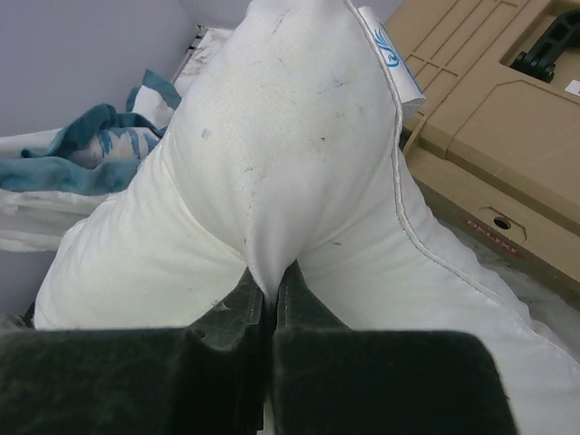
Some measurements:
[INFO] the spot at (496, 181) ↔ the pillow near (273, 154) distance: 244 mm.
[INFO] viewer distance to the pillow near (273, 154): 127 mm.
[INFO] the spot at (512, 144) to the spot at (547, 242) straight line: 83 mm.
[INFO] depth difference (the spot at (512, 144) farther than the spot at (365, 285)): 110 mm.
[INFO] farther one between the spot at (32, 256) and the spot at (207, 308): The spot at (32, 256).
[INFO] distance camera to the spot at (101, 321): 190 mm.
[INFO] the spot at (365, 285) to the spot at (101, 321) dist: 141 mm.
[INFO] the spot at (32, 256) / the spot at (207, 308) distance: 723 mm.
